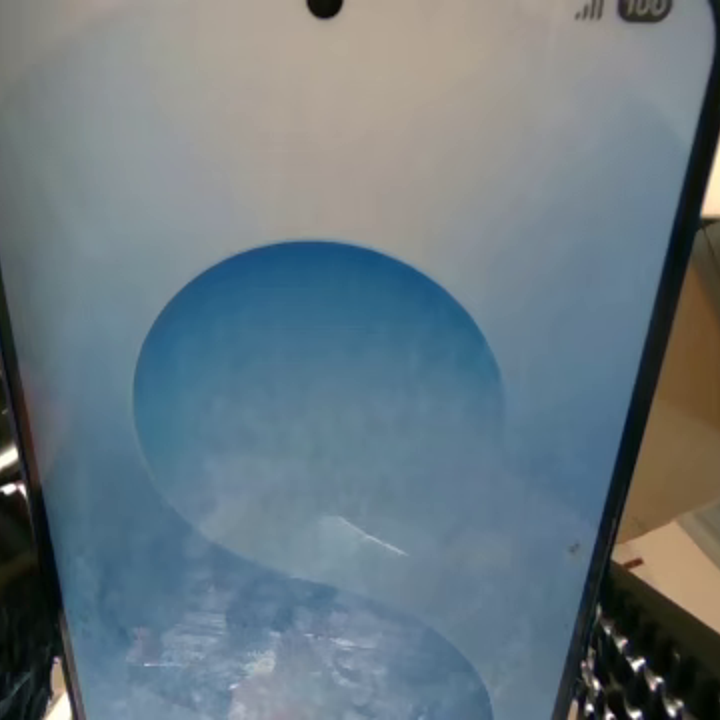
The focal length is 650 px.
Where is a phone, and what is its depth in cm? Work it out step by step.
Pixel: (339, 207)
Opposite edges: (5, 360), (659, 360)
Span in pixels = 659 - 5 = 654 px
True span ≈ 7.6 cm
Distance from the camera = focal length × true span / span in pixels = 650 × 7.6 / 654 = 7.6 cm
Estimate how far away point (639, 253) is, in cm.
6.8
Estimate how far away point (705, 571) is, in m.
2.09
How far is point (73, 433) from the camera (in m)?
0.08
